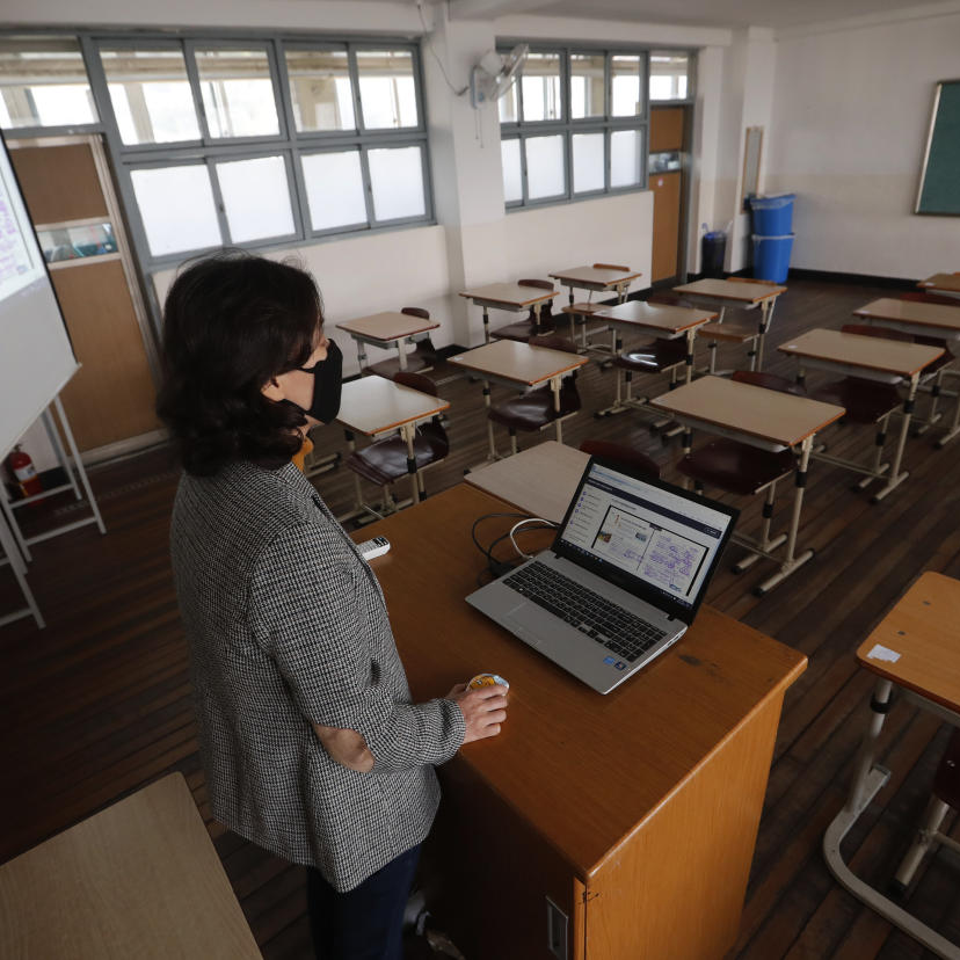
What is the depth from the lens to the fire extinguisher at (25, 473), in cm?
415.6
